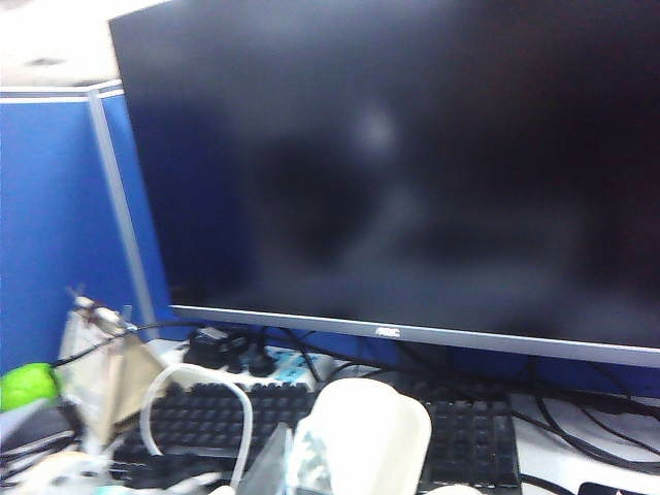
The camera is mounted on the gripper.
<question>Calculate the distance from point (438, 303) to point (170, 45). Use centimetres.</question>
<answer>Looks like 38.3 centimetres.</answer>
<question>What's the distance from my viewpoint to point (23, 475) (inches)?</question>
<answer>21.5 inches.</answer>
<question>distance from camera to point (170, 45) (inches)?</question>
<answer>The camera is 19.5 inches from point (170, 45).</answer>
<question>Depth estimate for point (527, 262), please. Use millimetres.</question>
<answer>Roughly 398 millimetres from the viewpoint.</answer>
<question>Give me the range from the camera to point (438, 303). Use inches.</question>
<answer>17.6 inches from the camera.</answer>
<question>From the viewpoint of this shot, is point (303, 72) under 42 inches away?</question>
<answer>yes</answer>
